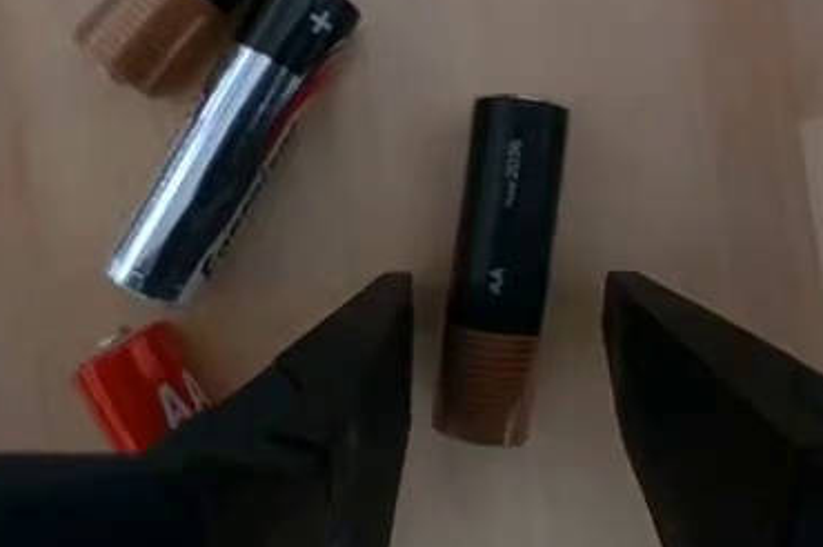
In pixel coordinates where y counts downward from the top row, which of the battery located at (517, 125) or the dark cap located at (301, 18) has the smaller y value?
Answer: The dark cap
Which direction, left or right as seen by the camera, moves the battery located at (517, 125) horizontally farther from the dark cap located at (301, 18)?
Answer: Right
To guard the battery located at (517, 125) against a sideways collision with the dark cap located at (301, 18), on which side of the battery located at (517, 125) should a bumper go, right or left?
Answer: Left
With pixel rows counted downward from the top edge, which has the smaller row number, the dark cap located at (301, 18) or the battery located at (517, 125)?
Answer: The dark cap
